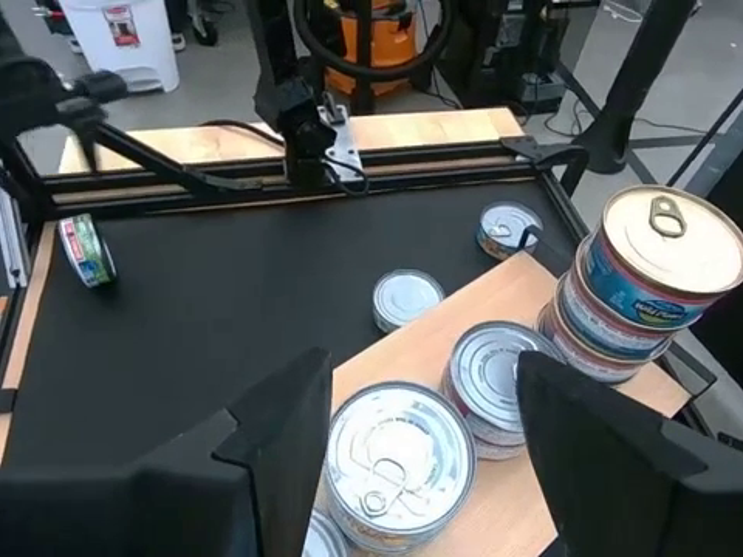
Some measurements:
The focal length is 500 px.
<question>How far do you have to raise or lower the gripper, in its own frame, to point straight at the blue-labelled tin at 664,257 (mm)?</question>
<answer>down: 34 mm</answer>
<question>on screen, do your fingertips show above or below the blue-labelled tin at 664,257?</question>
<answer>below</answer>
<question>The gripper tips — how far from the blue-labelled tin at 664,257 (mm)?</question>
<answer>240 mm</answer>
